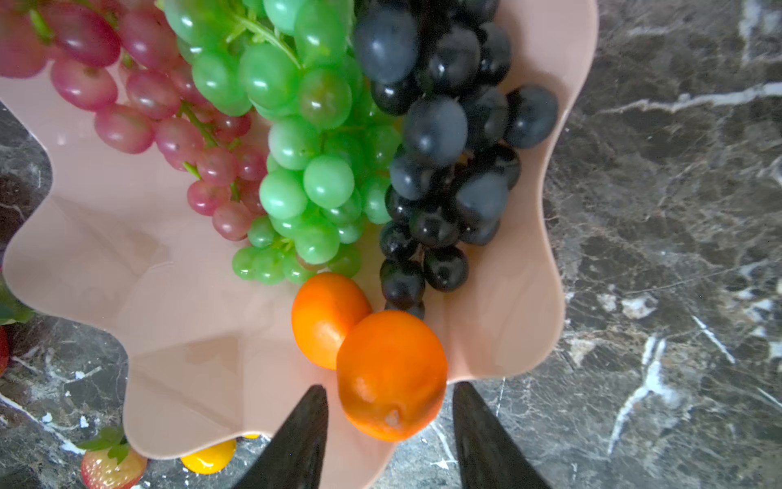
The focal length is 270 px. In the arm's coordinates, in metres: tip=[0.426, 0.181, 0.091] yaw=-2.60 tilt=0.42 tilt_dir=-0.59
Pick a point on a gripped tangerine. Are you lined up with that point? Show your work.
Gripped tangerine: at (397, 398)
Spot straight below the gripper: (387, 398)
Offset right in the image ≈ 0.005 m
Offset up in the image ≈ 0.004 m
Image right, in the arm's axes = (cos(yaw), sin(yaw)) = (cos(-2.60), sin(-2.60)) = (-0.857, -0.516)
Image up, in the arm's axes = (-sin(yaw), cos(yaw)) = (0.516, -0.857)
Move = offset right * image right + offset up * image up = 0.005 * (-0.857, -0.516) + 0.004 * (0.516, -0.857) = (-0.002, -0.006) m
Target = tip + move = (0.426, 0.181) + (-0.002, -0.006) = (0.424, 0.175) m
Length of the move = sqrt((-0.002)^2 + (-0.006)^2) = 0.006 m
Lined up (within 0.02 m)? 0.006 < 0.02, so yes
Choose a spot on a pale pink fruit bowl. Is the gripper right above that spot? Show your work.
Pale pink fruit bowl: at (118, 262)
Spot straight below the gripper: (387, 398)
Offset right in the image ≈ -0.155 m
Offset up in the image ≈ 0.036 m
Image right, in the arm's axes = (cos(yaw), sin(yaw)) = (cos(-2.60), sin(-2.60)) = (-0.857, -0.516)
Image up, in the arm's axes = (-sin(yaw), cos(yaw)) = (0.516, -0.857)
Move = offset right * image right + offset up * image up = -0.155 * (-0.857, -0.516) + 0.036 * (0.516, -0.857) = (0.151, 0.049) m
Target = tip + move = (0.426, 0.181) + (0.151, 0.049) = (0.577, 0.230) m
Length of the move = sqrt(0.151^2 + 0.049^2) = 0.159 m
Lined up (within 0.02 m)? 0.159 >= 0.02, so no
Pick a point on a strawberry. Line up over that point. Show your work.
Strawberry: at (112, 464)
Spot straight below the gripper: (387, 398)
Offset right in the image ≈ -0.203 m
Offset up in the image ≈ -0.101 m
Image right, in the arm's axes = (cos(yaw), sin(yaw)) = (cos(-2.60), sin(-2.60)) = (-0.857, -0.516)
Image up, in the arm's axes = (-sin(yaw), cos(yaw)) = (0.516, -0.857)
Move = offset right * image right + offset up * image up = -0.203 * (-0.857, -0.516) + (-0.101) * (0.516, -0.857) = (0.122, 0.191) m
Target = tip + move = (0.426, 0.181) + (0.122, 0.191) = (0.548, 0.372) m
Length of the move = sqrt(0.122^2 + 0.191^2) = 0.227 m
Lined up before moving (within 0.02 m)? 0.227 >= 0.02, so no
